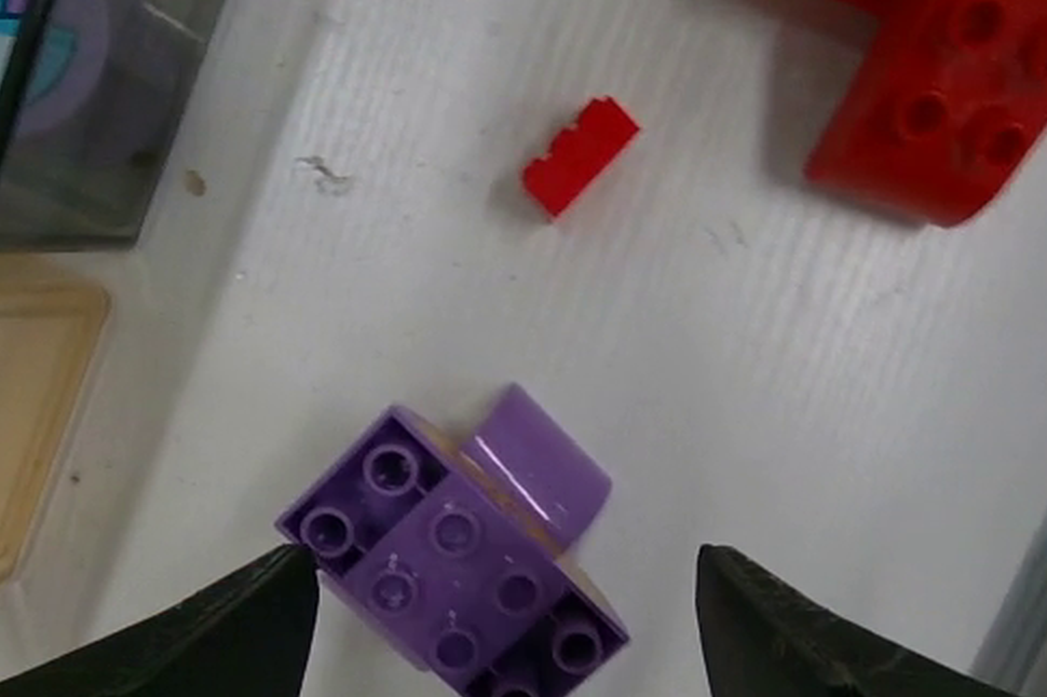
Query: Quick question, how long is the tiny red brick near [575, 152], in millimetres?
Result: 24 millimetres
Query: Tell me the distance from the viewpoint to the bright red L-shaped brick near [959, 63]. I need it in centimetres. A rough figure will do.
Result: 14 centimetres
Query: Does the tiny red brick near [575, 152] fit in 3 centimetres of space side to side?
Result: yes
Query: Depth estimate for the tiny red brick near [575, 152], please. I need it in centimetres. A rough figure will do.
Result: 16 centimetres
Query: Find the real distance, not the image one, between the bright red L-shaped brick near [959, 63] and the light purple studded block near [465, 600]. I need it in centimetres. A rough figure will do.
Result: 13 centimetres
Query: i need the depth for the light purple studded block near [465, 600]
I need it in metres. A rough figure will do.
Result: 0.16 metres
